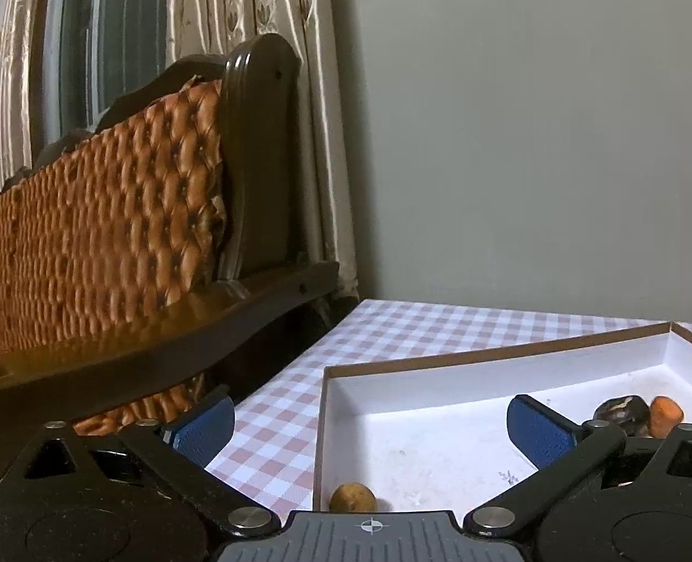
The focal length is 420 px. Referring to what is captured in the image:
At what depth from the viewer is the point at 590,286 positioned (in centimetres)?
48.6

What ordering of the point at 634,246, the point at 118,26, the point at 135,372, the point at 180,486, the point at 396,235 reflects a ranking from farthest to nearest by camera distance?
the point at 118,26 → the point at 396,235 → the point at 634,246 → the point at 135,372 → the point at 180,486

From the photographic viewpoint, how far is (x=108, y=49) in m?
1.063

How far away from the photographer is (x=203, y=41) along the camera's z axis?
0.591 m

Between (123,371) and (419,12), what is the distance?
573 millimetres

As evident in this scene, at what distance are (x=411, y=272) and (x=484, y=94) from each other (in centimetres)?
28.1

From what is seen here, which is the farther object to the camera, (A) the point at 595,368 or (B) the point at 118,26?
(B) the point at 118,26

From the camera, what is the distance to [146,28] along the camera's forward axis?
1115 mm

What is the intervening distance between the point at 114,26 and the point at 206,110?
1.087m

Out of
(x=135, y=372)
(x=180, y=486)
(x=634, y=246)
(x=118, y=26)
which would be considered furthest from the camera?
(x=118, y=26)

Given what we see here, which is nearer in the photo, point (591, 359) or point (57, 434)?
point (57, 434)

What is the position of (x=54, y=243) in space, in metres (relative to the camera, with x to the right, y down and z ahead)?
(-0.667, -0.091, 0.776)

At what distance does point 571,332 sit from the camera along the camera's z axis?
1.371ft

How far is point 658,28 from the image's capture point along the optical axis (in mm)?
342

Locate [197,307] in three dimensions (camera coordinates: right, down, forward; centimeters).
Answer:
(-15.7, 2.7, 42.0)

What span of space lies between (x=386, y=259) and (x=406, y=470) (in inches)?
16.30

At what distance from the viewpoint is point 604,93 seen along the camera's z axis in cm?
41.1

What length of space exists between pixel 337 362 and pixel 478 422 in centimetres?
17.2

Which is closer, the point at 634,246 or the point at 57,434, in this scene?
the point at 57,434

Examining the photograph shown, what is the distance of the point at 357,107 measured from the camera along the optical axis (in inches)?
23.18

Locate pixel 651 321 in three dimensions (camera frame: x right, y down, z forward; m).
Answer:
(0.370, 0.046, 0.405)

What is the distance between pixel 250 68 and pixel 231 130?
8.6 centimetres

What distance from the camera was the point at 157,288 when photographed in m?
0.529
